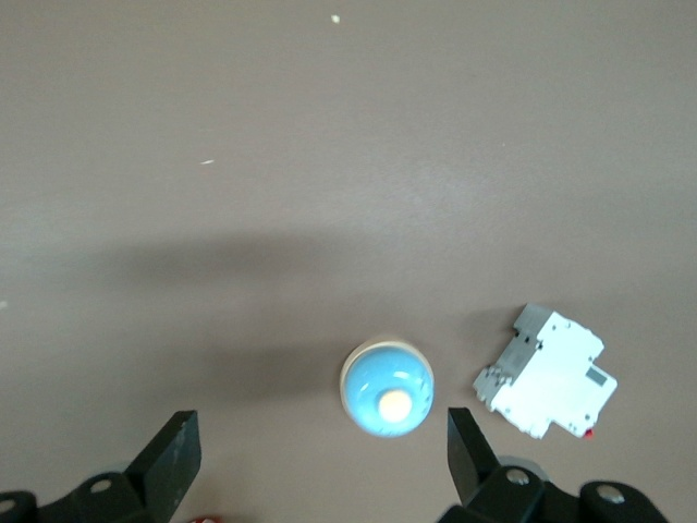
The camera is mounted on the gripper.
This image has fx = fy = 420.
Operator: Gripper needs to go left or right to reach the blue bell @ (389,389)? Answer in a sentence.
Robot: With the gripper as reference, the blue bell @ (389,389) sits to the right.
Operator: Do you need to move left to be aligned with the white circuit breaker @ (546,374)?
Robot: no
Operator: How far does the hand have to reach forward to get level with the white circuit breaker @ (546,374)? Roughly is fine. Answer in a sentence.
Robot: Counting only the direction the gripper points, the white circuit breaker @ (546,374) is ahead of the jaw tips by 4in.
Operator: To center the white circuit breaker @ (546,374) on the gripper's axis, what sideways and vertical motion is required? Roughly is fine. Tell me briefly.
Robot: You'd move 5in to the right and 1in down.
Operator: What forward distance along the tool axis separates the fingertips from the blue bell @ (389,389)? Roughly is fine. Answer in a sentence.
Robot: Moving straight along its axis, the tool tip reaches the level of the blue bell @ (389,389) after 4in.
